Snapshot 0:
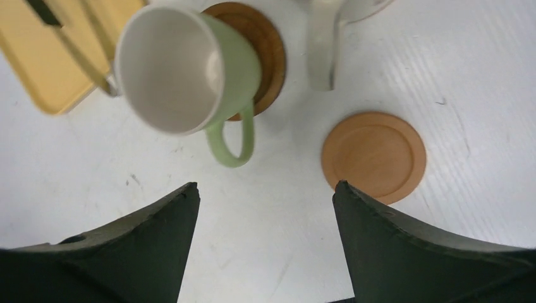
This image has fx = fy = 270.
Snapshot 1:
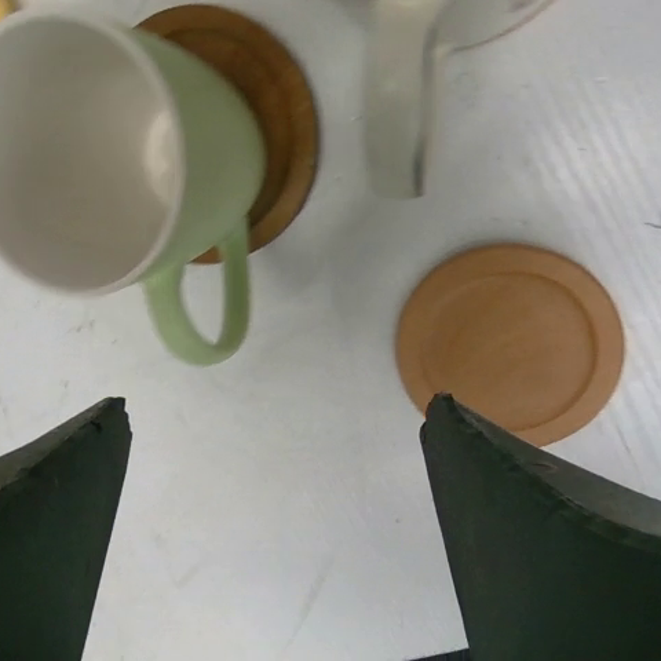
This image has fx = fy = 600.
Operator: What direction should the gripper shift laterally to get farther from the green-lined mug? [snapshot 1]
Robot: right
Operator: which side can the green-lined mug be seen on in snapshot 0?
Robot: left
